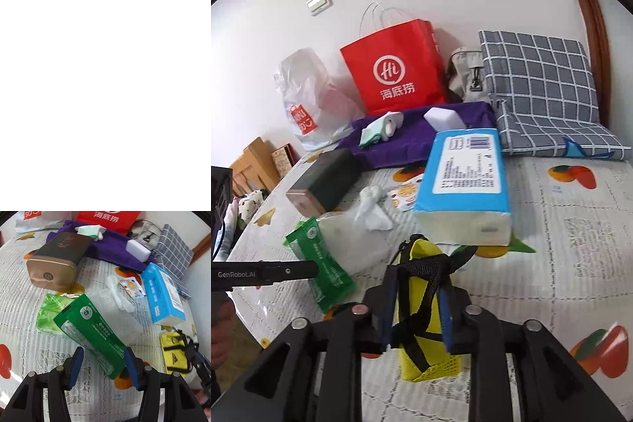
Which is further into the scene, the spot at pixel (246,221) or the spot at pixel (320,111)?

spot at pixel (246,221)

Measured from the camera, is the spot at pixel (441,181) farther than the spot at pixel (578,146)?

no

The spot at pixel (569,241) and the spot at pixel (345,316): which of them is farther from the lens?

spot at pixel (569,241)

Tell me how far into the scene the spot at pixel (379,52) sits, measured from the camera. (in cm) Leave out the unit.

37.8

